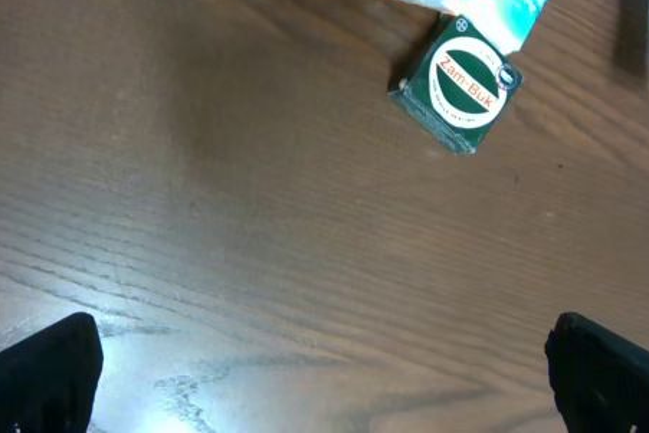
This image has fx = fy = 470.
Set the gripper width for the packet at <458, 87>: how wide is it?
around 6.2 cm
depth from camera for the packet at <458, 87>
around 28.5 cm
